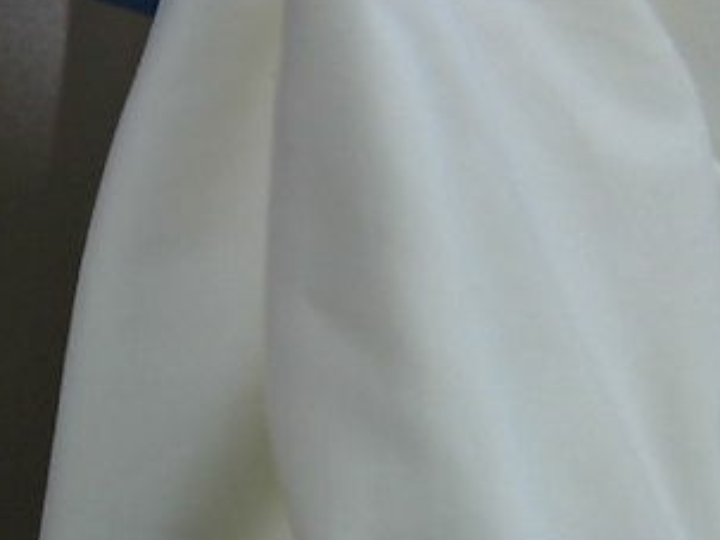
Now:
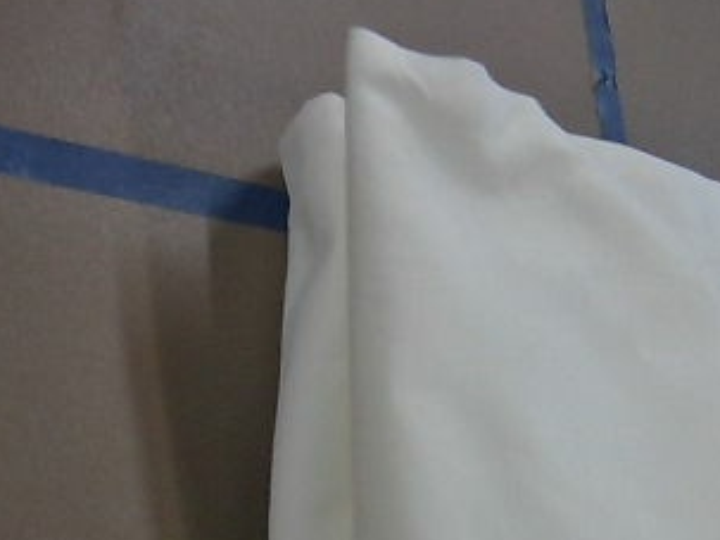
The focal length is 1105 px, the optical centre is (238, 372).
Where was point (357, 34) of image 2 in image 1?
out of view
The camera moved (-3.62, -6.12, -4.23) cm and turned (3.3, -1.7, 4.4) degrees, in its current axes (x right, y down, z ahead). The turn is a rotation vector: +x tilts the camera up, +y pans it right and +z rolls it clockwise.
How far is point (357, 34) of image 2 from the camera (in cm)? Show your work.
Same point in image 1: out of view, so can't triangulate
Estimated depth ≈ 23.1 cm
